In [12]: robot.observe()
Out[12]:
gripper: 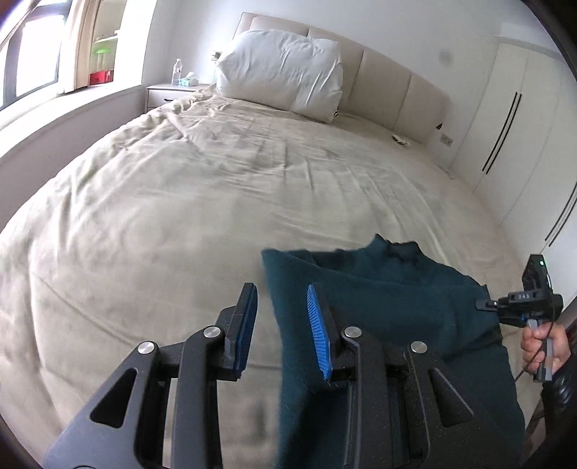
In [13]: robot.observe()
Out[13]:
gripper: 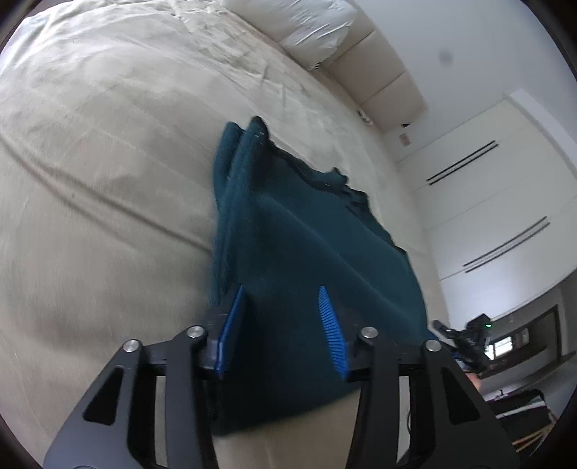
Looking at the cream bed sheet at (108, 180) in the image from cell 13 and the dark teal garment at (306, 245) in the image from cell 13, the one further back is the dark teal garment.
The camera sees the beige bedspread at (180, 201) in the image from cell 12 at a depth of 12.7in.
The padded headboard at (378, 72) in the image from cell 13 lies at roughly 52.4in from the camera.
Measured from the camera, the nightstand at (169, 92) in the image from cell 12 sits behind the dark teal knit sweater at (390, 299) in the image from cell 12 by 36.0in.
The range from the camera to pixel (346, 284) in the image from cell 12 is 11.3in.
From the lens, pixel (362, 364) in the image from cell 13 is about 2.4in away.
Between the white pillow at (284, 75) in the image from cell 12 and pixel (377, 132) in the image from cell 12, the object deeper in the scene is pixel (377, 132) in the image from cell 12.
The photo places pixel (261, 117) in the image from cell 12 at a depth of 30.8in.
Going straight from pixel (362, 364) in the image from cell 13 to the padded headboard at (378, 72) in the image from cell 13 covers 79.6in.
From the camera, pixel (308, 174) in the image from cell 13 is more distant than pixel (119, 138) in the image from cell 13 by 6.1in.
